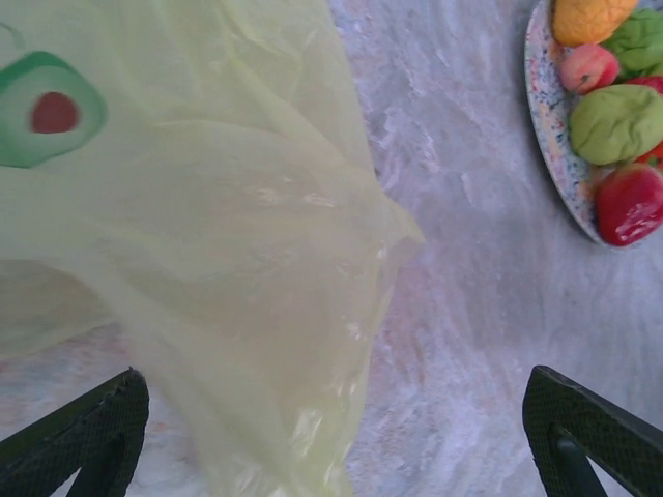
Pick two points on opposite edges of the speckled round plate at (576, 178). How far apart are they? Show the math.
Actual size ~ 19.5 cm
Edges: (530, 21), (598, 242)
Size in pixels = sqrt((598 - 530)**2 + (242 - 21)**2) = 231 px
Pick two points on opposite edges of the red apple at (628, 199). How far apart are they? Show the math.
Actual size ~ 6.8 cm
Edges: (628, 165), (628, 244)
Size in pixels = 244 - 165 = 79 px
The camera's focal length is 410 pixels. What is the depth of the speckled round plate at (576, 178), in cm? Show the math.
Depth = focal length * actual size / size in pixels = 410 * 19.5 / 231 = 34.6 cm
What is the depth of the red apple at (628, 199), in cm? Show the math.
Depth = focal length * actual size / size in pixels = 410 * 6.8 / 79 = 35.3 cm
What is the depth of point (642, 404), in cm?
37.2
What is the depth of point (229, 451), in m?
0.159
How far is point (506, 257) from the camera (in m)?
0.285
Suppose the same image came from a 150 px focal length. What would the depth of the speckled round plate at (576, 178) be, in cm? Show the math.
Depth = focal length * actual size / size in pixels = 150 * 19.5 / 231 = 12.7 cm
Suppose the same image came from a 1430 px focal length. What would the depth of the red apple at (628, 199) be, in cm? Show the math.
Depth = focal length * actual size / size in pixels = 1430 * 6.8 / 79 = 123.1 cm
